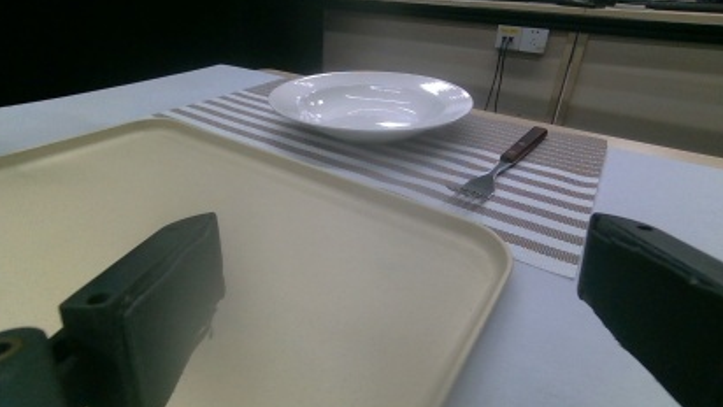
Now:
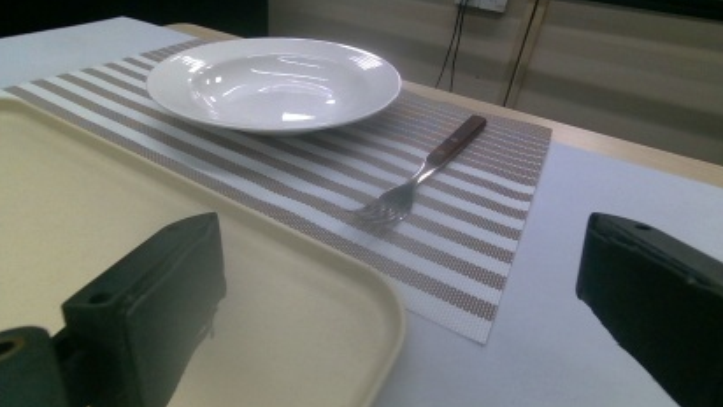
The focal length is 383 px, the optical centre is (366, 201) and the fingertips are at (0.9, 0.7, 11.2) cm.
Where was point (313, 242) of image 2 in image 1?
[423, 208]
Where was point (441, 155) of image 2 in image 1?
[513, 154]
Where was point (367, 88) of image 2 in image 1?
[443, 106]
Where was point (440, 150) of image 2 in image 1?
[512, 150]
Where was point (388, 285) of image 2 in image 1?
[491, 234]
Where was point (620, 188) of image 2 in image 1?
[680, 180]
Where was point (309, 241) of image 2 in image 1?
[420, 207]
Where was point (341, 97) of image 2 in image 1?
[420, 114]
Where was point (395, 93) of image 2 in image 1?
[468, 108]
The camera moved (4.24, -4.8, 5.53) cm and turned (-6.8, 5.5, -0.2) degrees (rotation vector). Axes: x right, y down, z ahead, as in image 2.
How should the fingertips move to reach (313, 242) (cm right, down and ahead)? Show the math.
In image 1: (423, 208)
Lens distortion: small
With the camera's turn undone = (423, 208) rotated by (6.8, -5.5, 0.2) degrees = (386, 163)
Parallax in y = 163 - 242 = -79 px
Pixels from centre = 163 - 201 = -38 px
Depth = (focal length * move down - pixels from centre * move ahead) / parallax = (383 * (-4.8) - (-38) * 5.53) / (-79) = (-1838.4 - (-210.14)) / (-79) = -1628.26 / (-79) = 20.6 cm
Right of the camera = (x - centre x) * depth / focal length = (313 - 366) * 20.6 / 383 = -2.9 cm
Down from the camera = (y - centre y) * depth / focal length = (242 - 201) * 20.6 / 383 = 2.2 cm
From the fingertips = (right, down, depth) - fingertips = (-2.9, 2.2, 20.6) - (0.9, 0.7, 11.2) = (-3.8, 1.5, 9.4) cm
Between the fingers? no
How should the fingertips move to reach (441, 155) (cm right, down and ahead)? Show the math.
In image 1: (513, 154)
Lens distortion: small
With the camera's turn undone = (513, 154) rotated by (6.8, -5.5, 0.2) degrees = (475, 110)
Parallax in y = 110 - 155 = -45 px
Pixels from centre = 110 - 201 = -91 px
Depth = (focal length * move down - pixels from centre * move ahead) / parallax = (383 * (-4.8) - (-91) * 5.53) / (-45) = (-1838.4 - (-503.23)) / (-45) = -1335.17 / (-45) = 29.7 cm
Right of the camera = (x - centre x) * depth / focal length = (441 - 366) * 29.7 / 383 = 5.8 cm
Down from the camera = (y - centre y) * depth / focal length = (155 - 201) * 29.7 / 383 = -3.6 cm
From the fingertips = (right, down, depth) - fingertips = (5.8, -3.6, 29.7) - (0.9, 0.7, 11.2) = (4.9, -4.3, 18.5) cm
Between the fingers? no
